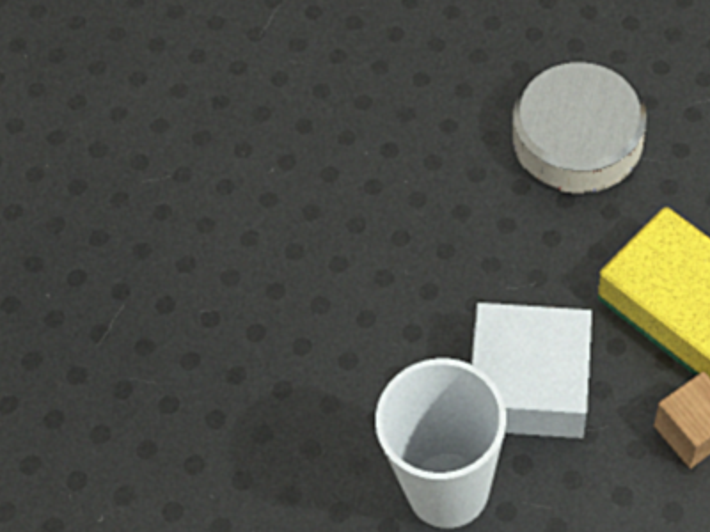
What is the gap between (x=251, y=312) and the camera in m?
0.902

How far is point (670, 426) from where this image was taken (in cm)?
81.6

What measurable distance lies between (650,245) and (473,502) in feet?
0.644

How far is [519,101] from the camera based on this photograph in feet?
3.020

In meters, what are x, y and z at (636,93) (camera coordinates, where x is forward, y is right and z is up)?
(0.916, 0.181, 0.112)

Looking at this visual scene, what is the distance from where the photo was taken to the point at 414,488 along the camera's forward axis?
75.9 centimetres

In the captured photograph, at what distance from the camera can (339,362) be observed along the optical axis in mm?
879

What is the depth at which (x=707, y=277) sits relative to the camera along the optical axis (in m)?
0.845

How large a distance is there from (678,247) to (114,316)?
0.349 m

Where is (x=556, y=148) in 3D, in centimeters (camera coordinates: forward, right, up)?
(89.9, 12.6, 7.4)

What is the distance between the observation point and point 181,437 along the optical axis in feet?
2.839

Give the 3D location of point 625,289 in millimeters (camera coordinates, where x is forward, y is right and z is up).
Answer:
(847, 161, -14)

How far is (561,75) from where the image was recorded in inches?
36.46

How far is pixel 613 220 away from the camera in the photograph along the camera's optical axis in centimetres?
91.0
